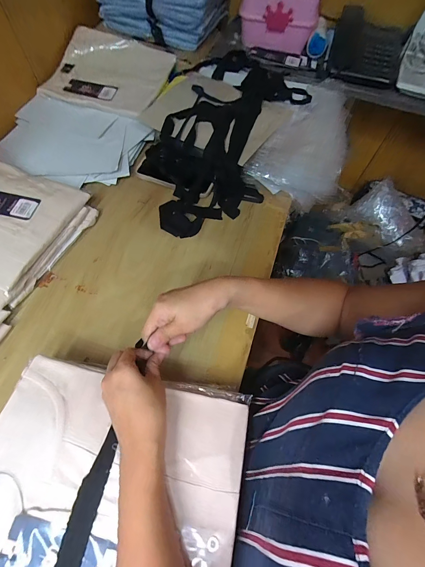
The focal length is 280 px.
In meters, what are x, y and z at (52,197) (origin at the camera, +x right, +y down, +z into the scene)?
(-0.271, -0.145, 0.468)

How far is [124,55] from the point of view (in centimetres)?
63.7

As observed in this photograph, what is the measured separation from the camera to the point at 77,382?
318 millimetres

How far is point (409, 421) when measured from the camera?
17.1 cm

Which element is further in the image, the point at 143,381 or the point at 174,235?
the point at 174,235

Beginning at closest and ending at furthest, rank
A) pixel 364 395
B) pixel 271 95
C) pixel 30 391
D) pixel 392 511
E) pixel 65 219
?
pixel 392 511, pixel 364 395, pixel 30 391, pixel 65 219, pixel 271 95

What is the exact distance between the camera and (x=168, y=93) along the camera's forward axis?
23.95 inches

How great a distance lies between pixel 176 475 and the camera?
0.272 meters

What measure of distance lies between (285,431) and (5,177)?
0.583 meters

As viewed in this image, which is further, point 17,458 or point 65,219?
point 65,219

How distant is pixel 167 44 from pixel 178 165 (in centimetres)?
36.7

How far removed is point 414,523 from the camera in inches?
5.62

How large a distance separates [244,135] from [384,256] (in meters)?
0.700

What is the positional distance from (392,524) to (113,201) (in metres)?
0.563

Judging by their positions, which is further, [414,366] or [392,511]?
[414,366]

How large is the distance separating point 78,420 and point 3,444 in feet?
0.226

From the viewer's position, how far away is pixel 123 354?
0.963 feet

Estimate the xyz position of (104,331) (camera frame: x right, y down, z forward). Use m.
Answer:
(-0.165, 0.074, 0.424)

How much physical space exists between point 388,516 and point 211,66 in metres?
0.817

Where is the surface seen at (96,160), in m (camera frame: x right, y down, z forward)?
(-0.234, -0.249, 0.561)

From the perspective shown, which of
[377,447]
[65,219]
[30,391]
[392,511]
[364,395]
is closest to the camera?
[392,511]

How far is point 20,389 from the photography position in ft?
1.002

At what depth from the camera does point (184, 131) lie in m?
0.540
